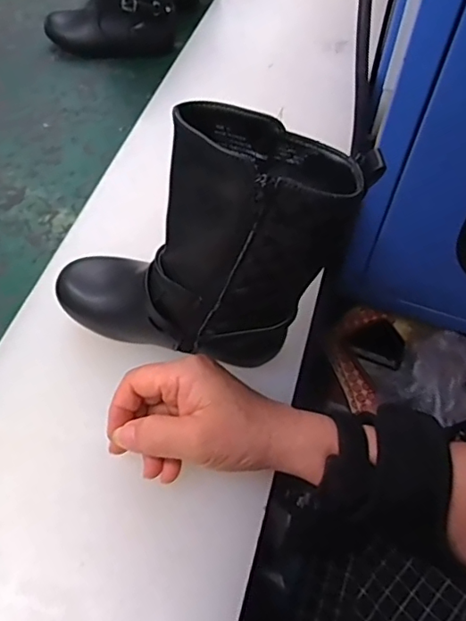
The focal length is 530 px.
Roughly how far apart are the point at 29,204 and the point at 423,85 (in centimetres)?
42.4

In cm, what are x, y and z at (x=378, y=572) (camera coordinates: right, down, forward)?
(12.5, 22.3, 50.1)

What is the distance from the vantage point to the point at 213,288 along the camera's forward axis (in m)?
0.36

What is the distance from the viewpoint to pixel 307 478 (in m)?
0.37

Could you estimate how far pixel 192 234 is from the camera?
331 mm

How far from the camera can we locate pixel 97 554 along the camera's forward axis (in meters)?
0.37

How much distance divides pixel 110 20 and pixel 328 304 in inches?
19.60

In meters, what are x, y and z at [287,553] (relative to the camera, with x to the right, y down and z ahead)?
(0.050, 0.226, 0.540)

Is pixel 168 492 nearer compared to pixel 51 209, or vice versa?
pixel 168 492

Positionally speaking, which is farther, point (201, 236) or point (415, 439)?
point (415, 439)

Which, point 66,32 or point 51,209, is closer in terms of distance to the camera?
point 51,209

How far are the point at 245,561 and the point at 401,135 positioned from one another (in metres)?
0.36

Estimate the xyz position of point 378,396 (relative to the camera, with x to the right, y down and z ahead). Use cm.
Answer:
(18.4, 10.6, 70.5)

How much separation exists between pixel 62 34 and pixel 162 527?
2.162 ft

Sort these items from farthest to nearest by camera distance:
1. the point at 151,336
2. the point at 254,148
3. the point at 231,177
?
1. the point at 151,336
2. the point at 254,148
3. the point at 231,177

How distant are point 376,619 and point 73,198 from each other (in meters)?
0.49

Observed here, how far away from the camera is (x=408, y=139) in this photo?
0.47 m

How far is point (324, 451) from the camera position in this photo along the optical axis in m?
0.36

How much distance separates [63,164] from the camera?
2.015 ft

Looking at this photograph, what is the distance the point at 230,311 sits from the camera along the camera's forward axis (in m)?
0.37

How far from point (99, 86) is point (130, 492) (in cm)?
54.0

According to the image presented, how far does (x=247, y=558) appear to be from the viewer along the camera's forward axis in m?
0.38

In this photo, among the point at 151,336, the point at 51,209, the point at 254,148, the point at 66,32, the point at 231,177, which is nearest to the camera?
the point at 231,177
